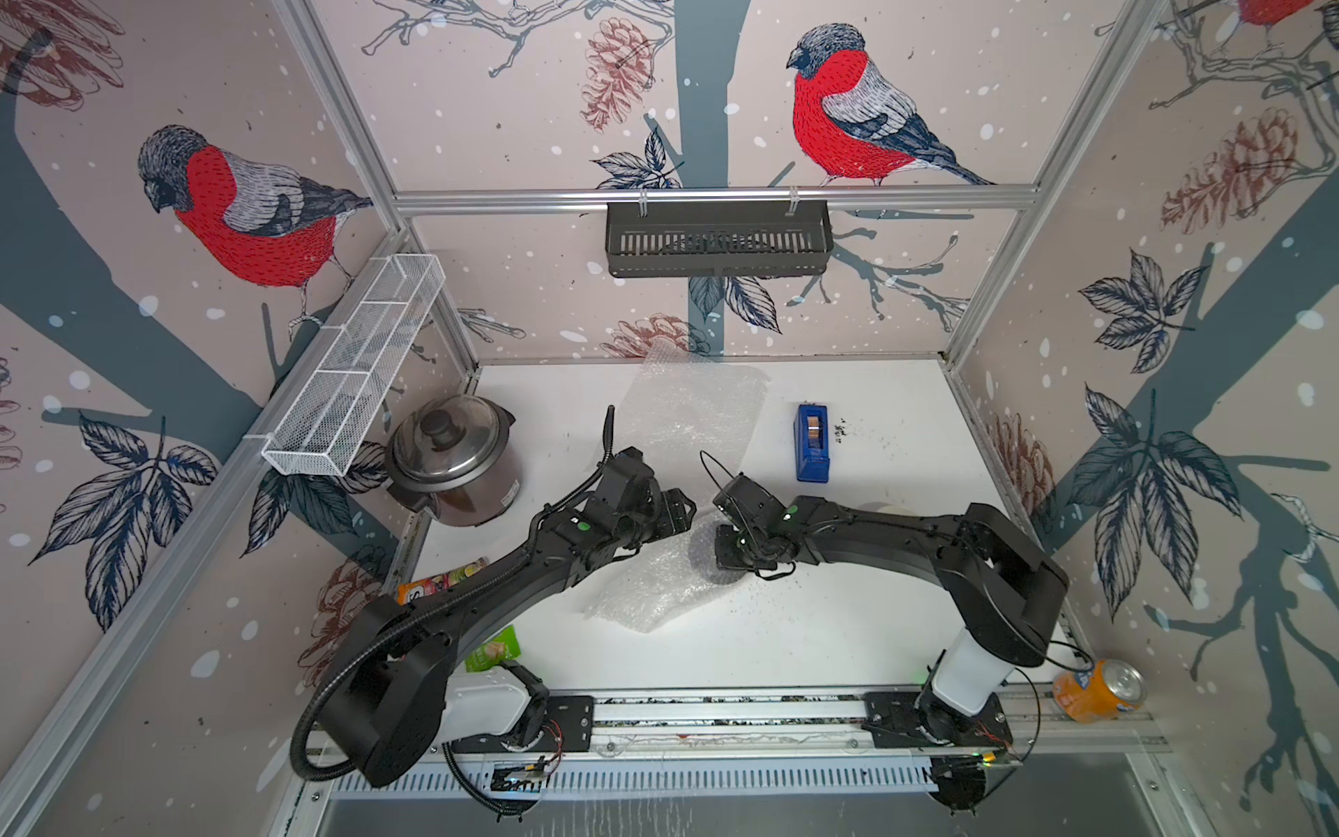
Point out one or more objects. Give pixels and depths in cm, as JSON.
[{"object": "blue tape dispenser", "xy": [810, 427], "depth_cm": 101.9}, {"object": "aluminium mounting rail", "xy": [662, 725], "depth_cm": 76.1}, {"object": "small circuit board", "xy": [525, 778], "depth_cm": 71.8}, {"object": "black hanging wire basket", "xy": [668, 243], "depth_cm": 108.3}, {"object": "steel rice cooker", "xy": [452, 458], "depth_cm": 87.0}]
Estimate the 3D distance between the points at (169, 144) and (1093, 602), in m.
1.436
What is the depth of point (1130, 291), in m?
0.740
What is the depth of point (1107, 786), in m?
0.707
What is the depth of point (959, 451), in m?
1.070
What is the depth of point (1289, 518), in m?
0.552
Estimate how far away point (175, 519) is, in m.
0.568
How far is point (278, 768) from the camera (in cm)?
69.6
